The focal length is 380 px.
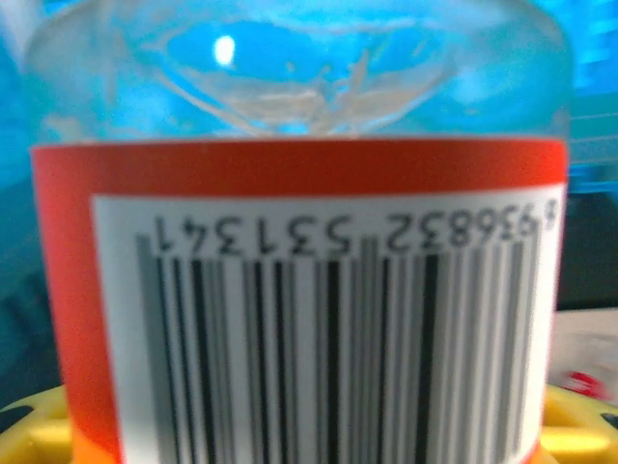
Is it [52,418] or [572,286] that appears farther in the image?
[572,286]

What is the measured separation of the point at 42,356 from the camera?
1.573ft

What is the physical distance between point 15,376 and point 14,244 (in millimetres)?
157

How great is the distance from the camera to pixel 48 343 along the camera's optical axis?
1.621 feet

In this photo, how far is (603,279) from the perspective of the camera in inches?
27.16

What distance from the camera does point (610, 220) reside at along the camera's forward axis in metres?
0.630

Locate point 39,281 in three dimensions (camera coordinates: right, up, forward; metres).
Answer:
(-0.354, -0.066, 0.487)

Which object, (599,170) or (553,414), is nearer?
(553,414)

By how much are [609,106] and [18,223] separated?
818mm

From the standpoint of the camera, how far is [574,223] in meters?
0.634

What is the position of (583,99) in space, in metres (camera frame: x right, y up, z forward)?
(0.394, 0.190, 0.533)

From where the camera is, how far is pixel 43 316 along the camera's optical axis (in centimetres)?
48.9

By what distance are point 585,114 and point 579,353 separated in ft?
1.278

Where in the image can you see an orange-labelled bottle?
(309, 289)

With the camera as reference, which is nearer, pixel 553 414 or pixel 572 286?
pixel 553 414

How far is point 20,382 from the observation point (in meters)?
0.446

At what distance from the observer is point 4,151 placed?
1.484 feet
